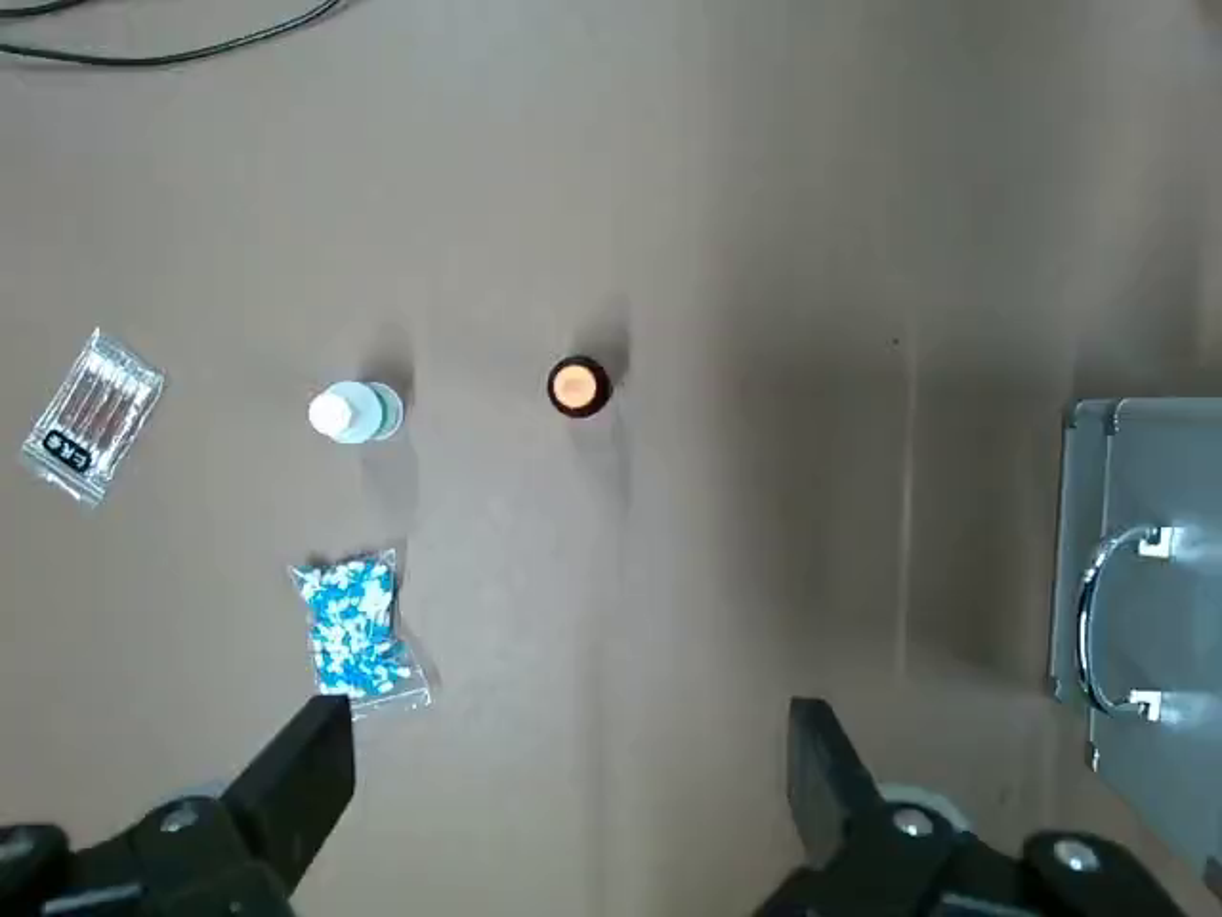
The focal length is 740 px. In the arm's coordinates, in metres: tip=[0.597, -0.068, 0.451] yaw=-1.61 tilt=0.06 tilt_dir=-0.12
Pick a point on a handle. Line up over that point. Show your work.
Handle: at (1152, 539)
Where the gripper would land: (611, 493)
Gap right in the image ≈ 0.316 m
Gap up in the image ≈ -0.009 m
Image right, in the arm's axes = (cos(yaw), sin(yaw)) = (cos(-1.61), sin(-1.61)) = (-0.039, -0.999)
Image up, in the arm's axes = (-sin(yaw), cos(yaw)) = (0.999, -0.039)
Move = gap right * image right + gap up * image up = 0.316 * (-0.039, -0.999) + (-0.009) * (0.999, -0.039) = (-0.021, -0.315) m
New position = tip + move = (0.597, -0.068) + (-0.021, -0.315) = (0.576, -0.383) m
Distance to move = sqrt((-0.021)^2 + (-0.315)^2) = 0.316 m
Lined up before the move (within 0.02 m)? 0.316 >= 0.02, so no
